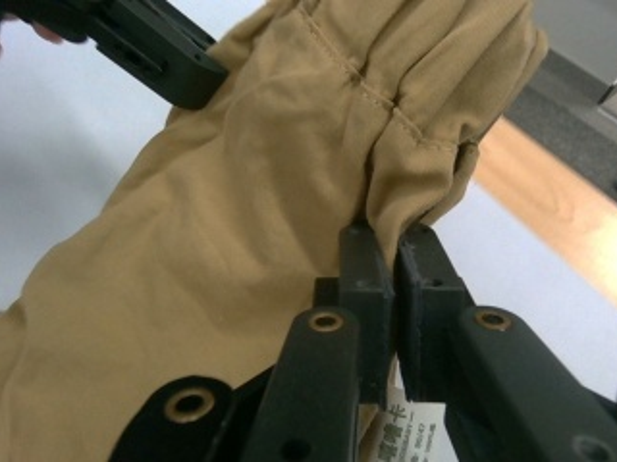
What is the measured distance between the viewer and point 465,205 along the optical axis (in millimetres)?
272

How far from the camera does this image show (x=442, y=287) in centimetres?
7.6

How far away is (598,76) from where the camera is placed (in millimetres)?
1273

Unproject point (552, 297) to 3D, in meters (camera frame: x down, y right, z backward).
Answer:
(0.040, 0.145, -0.237)

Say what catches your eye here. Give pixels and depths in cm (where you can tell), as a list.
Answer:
- trousers (253, 193): 12.5 cm
- white label (409, 428)

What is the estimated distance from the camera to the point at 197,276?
135 mm

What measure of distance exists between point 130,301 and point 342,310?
0.346 ft

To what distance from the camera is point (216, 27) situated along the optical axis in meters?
0.36

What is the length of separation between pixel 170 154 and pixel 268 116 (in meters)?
0.07

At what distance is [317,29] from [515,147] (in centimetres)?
29.0

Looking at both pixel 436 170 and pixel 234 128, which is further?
pixel 234 128

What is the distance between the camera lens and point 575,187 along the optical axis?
1.027 feet

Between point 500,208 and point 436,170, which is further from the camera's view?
point 500,208

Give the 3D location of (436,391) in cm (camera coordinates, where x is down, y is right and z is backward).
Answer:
(3.1, 2.4, -7.8)

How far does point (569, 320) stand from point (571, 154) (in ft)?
3.76

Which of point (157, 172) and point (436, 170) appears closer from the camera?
point (436, 170)

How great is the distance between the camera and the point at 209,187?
0.14 m

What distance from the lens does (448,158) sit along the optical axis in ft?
0.30
